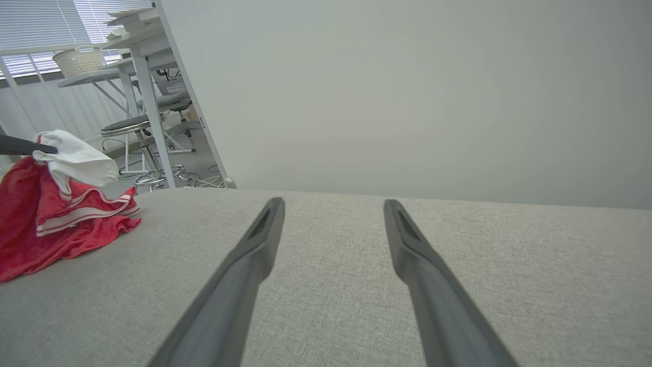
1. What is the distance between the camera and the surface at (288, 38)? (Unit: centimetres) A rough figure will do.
54 centimetres
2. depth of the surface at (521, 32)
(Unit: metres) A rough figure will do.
0.37 metres
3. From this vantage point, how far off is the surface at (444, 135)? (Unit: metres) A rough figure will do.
0.49 metres
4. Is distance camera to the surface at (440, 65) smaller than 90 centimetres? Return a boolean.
true
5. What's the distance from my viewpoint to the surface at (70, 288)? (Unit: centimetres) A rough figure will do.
29 centimetres
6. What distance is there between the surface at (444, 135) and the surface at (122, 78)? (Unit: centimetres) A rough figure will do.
194 centimetres
